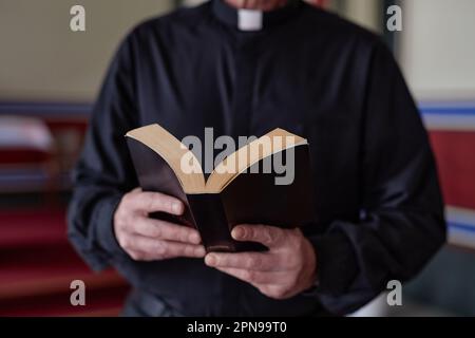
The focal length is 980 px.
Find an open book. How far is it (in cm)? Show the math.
Position in the image: (227, 183)
Edge pixels: (134, 166), (311, 195)
Size in the image = √((311 - 134)² + (195 - 166)²) = 179 px
Physical size ≈ 22.0 cm
Distance from the camera = focal length × physical size / size in the image = 980 × 22.0 / 179 = 120.4 cm
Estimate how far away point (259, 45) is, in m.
1.522
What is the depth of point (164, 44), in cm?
155.4
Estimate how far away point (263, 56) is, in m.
1.512
